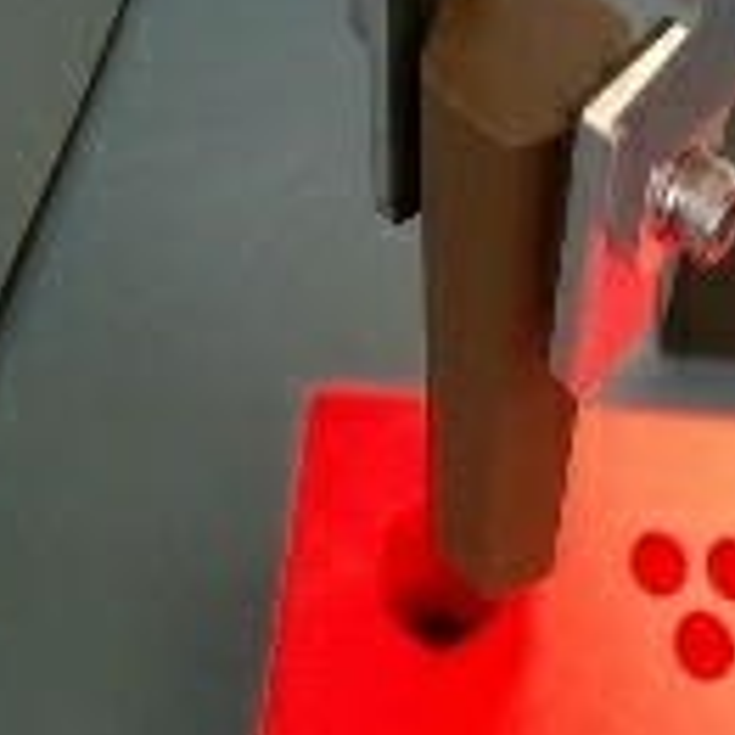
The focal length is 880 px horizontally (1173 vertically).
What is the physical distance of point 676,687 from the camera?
0.20m

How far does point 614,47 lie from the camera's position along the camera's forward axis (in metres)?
0.13

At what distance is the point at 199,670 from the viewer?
0.874ft

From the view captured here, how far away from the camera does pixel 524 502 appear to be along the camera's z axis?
0.17m

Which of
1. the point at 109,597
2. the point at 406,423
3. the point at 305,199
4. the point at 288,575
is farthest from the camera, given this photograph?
the point at 305,199

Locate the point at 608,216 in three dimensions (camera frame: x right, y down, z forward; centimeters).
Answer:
(3.1, -1.4, 11.1)

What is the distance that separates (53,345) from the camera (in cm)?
33.3

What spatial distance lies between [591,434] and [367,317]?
0.376ft

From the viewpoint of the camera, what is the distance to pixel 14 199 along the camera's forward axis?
1.163 feet

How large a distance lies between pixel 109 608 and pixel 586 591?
0.488 feet

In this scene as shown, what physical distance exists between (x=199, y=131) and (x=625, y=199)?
0.31 meters

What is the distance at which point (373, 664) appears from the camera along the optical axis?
21.2 centimetres

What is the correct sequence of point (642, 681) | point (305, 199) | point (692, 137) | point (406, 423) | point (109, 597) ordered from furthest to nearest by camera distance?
point (305, 199) > point (109, 597) > point (406, 423) > point (642, 681) > point (692, 137)

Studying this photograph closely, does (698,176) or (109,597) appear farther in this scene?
(109,597)

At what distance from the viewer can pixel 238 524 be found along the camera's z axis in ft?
0.96

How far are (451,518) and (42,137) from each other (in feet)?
0.84

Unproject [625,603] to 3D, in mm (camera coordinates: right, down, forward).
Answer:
(66, 45, 217)

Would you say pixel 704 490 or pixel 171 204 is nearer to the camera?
pixel 704 490

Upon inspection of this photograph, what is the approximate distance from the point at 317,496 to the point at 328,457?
1.0cm

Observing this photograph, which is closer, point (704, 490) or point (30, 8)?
point (704, 490)

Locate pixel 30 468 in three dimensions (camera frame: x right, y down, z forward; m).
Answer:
(-0.113, 0.026, 0.306)

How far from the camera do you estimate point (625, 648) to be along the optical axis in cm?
21.1

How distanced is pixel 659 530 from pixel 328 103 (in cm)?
22.9
